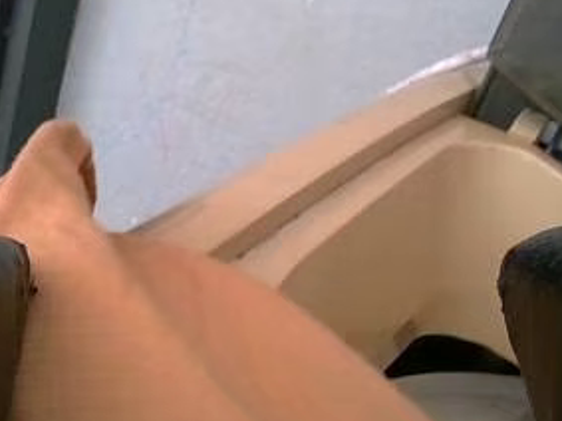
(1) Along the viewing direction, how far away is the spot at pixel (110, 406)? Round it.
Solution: 9 centimeters from the camera.
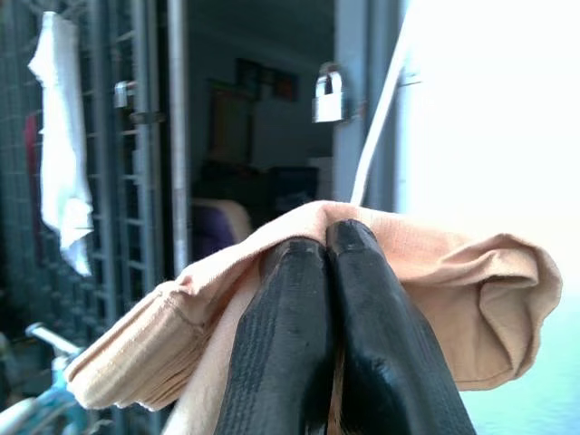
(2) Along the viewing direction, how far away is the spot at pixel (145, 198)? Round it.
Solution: 108 centimeters from the camera.
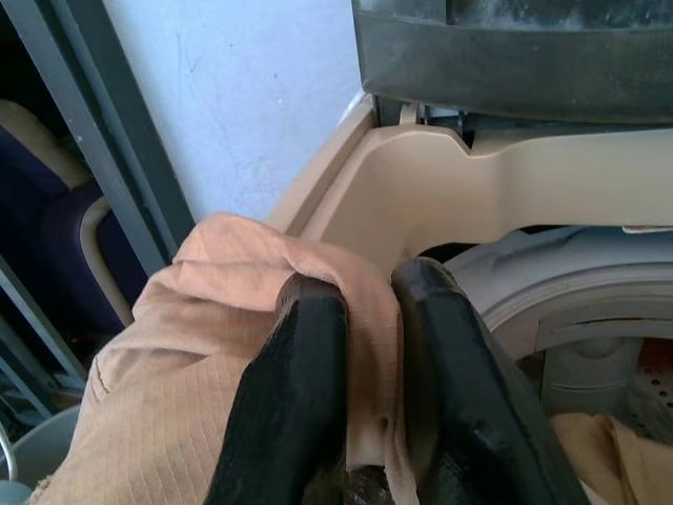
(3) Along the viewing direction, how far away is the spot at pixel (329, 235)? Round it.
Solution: 21 centimeters from the camera.
